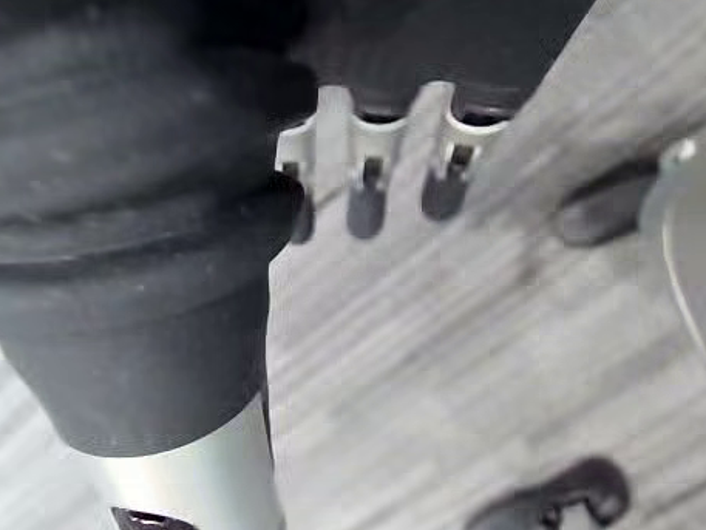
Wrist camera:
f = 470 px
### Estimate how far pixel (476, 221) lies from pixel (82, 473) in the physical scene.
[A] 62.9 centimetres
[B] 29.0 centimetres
A

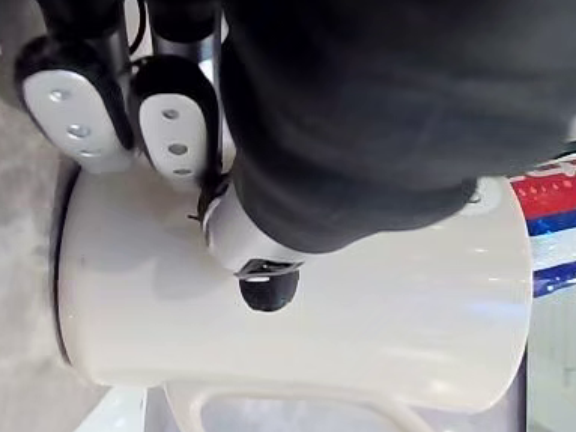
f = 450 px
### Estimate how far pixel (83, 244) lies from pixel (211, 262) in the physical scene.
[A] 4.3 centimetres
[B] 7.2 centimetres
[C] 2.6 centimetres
A

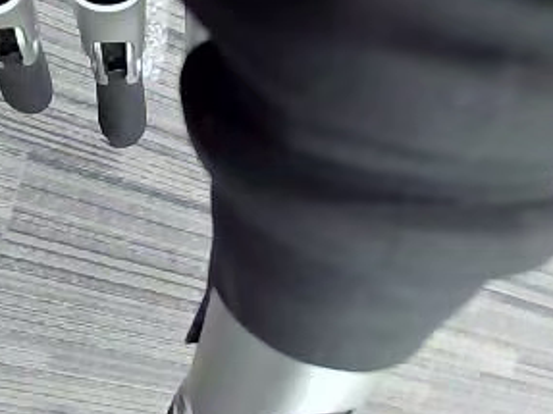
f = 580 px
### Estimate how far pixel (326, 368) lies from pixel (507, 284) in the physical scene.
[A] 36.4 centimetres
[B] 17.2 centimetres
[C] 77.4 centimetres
C

